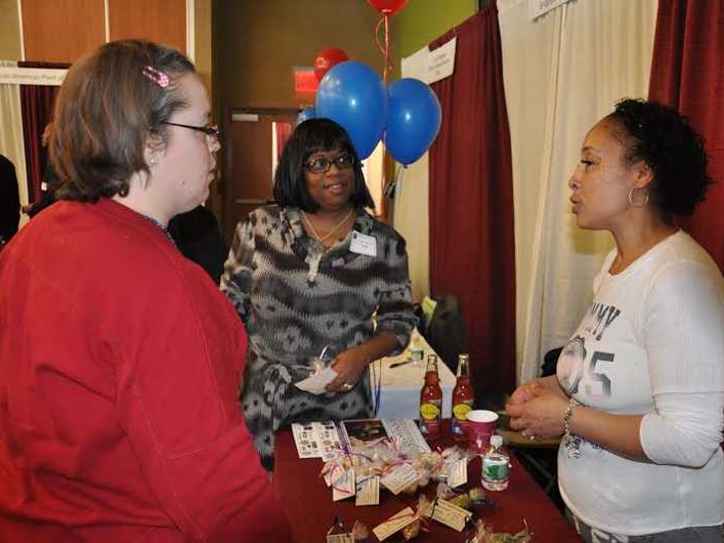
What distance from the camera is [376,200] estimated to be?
6.77m

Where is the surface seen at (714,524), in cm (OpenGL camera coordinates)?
(72, -52, -120)

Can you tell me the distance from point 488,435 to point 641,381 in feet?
1.46

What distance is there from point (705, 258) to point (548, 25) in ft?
7.67

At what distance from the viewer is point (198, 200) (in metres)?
0.91

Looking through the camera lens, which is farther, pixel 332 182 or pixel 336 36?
pixel 336 36

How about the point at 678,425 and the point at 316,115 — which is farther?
the point at 316,115

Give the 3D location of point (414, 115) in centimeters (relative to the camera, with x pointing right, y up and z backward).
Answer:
(26, 79, -298)

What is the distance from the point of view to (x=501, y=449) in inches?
60.0

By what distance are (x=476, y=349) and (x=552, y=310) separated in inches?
35.8

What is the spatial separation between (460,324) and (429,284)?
159 cm

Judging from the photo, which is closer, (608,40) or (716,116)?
(716,116)

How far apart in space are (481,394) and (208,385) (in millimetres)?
3297

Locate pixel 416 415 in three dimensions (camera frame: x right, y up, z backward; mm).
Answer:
(225, -596, -2433)

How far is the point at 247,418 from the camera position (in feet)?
5.94

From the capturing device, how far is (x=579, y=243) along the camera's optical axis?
2.91m

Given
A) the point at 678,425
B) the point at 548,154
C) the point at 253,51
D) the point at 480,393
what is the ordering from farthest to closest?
1. the point at 253,51
2. the point at 480,393
3. the point at 548,154
4. the point at 678,425

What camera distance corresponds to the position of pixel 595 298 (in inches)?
54.7

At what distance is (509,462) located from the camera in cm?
147

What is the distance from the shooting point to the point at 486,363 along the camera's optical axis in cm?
382

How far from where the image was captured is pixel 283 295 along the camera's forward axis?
181 cm

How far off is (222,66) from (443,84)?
9.48 feet

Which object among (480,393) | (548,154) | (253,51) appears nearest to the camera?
(548,154)
